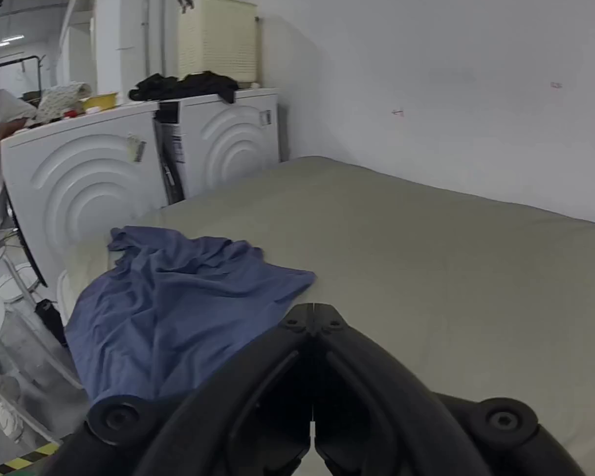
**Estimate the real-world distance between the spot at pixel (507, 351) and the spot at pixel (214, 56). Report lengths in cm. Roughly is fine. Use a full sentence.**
The spot at pixel (507, 351) and the spot at pixel (214, 56) are 149 cm apart.

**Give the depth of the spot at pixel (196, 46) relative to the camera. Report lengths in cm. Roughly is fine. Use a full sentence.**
The estimated depth of the spot at pixel (196, 46) from the camera is 104 cm.

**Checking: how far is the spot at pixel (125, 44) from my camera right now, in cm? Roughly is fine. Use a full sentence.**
In camera coordinates, the spot at pixel (125, 44) has a depth of 122 cm.

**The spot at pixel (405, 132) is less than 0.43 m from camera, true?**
No.

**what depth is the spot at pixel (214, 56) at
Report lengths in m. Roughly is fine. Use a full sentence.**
The z-distance from the camera to the spot at pixel (214, 56) is 1.10 m.

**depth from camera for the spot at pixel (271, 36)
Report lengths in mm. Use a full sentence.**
The camera is separated from the spot at pixel (271, 36) by 1255 mm.

